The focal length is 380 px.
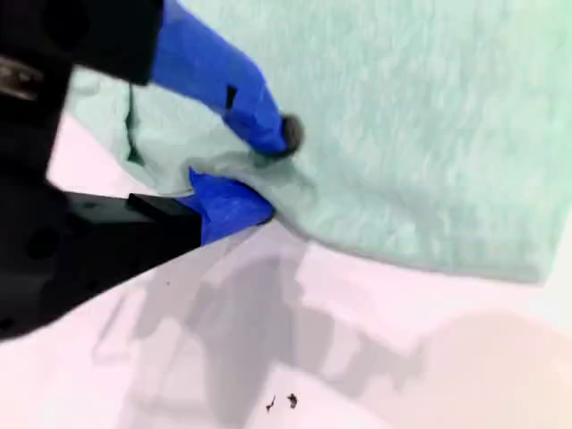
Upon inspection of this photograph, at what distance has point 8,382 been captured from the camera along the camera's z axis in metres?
0.17

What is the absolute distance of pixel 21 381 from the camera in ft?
0.56

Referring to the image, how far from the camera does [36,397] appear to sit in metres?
0.16

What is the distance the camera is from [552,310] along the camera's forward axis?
0.09 meters

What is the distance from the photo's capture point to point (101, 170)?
0.575ft

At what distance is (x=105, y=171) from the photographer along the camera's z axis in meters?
0.17

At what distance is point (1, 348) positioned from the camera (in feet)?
0.60

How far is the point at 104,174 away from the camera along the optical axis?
17.3 centimetres

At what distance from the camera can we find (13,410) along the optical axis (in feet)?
0.56
